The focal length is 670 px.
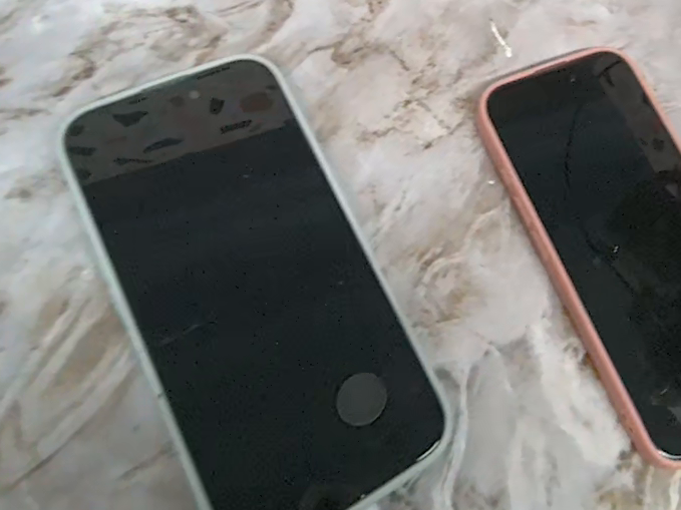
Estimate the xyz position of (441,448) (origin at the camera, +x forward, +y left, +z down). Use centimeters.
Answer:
(21.2, -3.3, 5.5)

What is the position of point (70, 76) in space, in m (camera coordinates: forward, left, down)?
(0.262, 0.088, -0.059)

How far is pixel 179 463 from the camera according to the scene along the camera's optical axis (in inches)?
8.73

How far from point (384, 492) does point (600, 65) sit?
0.560ft

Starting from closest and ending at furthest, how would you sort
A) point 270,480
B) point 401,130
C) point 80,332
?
point 270,480
point 80,332
point 401,130

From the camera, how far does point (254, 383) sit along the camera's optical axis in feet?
0.718

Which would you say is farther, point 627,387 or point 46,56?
point 46,56

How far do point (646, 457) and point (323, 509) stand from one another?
0.105 meters

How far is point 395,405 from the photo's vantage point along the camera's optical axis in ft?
0.709

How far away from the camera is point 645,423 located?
0.214 m

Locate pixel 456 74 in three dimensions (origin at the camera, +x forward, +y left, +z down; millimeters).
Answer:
(266, -47, -68)

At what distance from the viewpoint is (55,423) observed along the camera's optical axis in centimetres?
22.6

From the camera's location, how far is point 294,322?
0.737 ft

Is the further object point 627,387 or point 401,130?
point 401,130

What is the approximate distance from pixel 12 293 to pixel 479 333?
5.61 inches

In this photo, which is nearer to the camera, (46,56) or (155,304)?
(155,304)

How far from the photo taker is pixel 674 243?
0.233 m

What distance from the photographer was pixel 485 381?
0.229 meters

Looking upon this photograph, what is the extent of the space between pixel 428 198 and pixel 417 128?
28mm

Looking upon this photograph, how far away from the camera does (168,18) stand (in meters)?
0.271

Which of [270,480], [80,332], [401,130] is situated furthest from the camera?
[401,130]

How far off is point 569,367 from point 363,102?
0.120 meters
